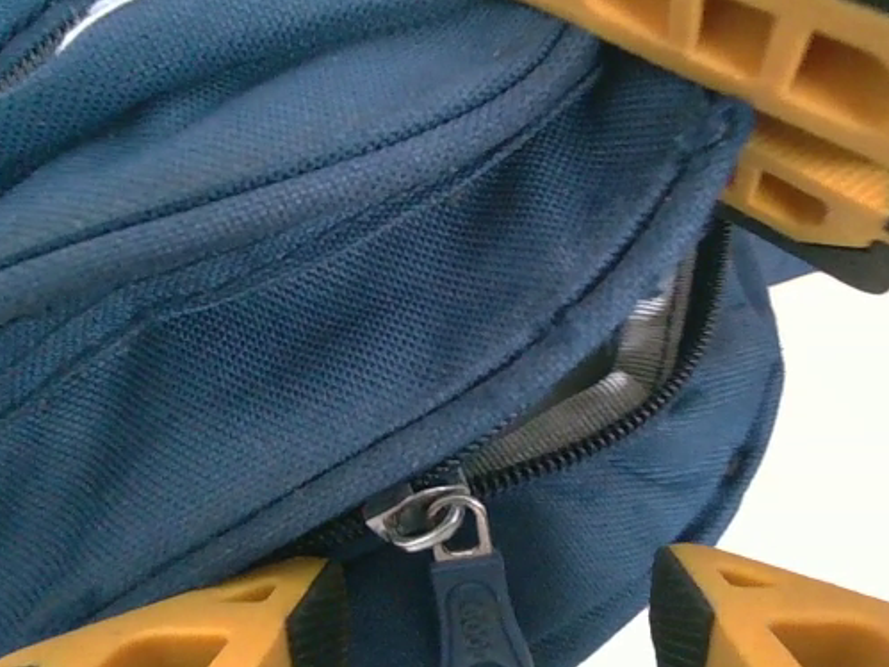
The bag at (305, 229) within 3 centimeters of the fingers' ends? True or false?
false
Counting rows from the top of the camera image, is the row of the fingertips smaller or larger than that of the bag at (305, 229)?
larger
